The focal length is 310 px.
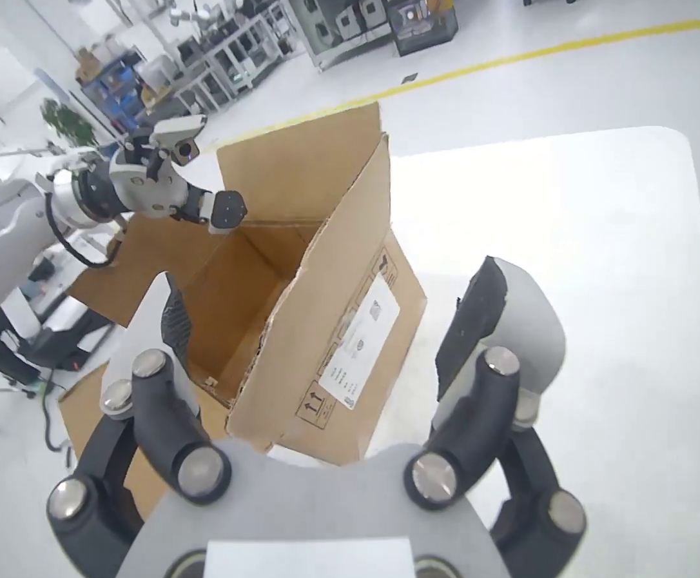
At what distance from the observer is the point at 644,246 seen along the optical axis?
0.358 meters

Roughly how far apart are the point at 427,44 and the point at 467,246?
8.889 feet

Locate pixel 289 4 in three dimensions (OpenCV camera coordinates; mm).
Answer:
(-611, -2875, 2777)

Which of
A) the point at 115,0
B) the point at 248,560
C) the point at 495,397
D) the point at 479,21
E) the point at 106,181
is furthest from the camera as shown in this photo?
the point at 115,0

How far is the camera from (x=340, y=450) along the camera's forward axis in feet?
1.048

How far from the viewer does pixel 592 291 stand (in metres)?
0.360

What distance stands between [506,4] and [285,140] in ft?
9.932

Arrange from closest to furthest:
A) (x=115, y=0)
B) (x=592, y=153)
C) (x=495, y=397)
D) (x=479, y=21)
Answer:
(x=495, y=397)
(x=592, y=153)
(x=479, y=21)
(x=115, y=0)

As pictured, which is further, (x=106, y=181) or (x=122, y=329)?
(x=122, y=329)

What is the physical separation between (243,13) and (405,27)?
3.071m

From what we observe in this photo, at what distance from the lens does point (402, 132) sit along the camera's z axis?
1847 mm

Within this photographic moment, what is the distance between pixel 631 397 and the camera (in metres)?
0.295

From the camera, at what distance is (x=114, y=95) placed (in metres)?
4.063

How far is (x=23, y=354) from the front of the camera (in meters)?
1.737

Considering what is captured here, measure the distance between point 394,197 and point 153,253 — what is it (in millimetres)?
429

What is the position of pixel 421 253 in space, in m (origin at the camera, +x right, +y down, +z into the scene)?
(0.110, -0.054, 0.497)

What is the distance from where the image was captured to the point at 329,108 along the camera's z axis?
100.97 inches

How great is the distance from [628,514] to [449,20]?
119.95 inches

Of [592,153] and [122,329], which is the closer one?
[592,153]

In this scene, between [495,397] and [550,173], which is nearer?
[495,397]

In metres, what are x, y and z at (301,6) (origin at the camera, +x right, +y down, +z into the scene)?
(-0.484, -2.873, 2.810)

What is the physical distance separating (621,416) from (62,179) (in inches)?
22.87

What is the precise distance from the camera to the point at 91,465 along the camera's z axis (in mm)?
68
